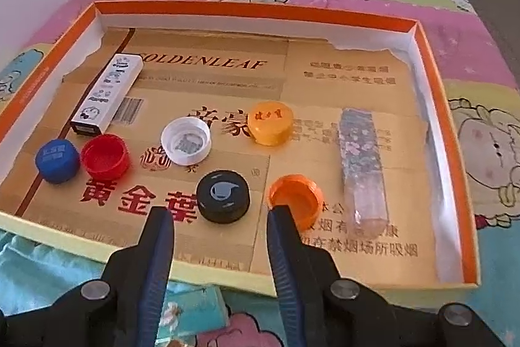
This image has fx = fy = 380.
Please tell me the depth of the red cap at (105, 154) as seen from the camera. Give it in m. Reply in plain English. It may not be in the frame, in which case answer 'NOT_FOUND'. In camera coordinates, the red cap at (105, 154) has a depth of 0.241 meters.
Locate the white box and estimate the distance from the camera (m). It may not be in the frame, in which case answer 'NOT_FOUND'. (107, 103), 0.265 meters
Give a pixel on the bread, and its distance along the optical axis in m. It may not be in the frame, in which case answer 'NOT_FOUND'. NOT_FOUND
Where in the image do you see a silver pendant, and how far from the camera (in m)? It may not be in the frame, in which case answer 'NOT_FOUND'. NOT_FOUND
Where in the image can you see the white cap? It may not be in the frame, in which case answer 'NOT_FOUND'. (186, 142)
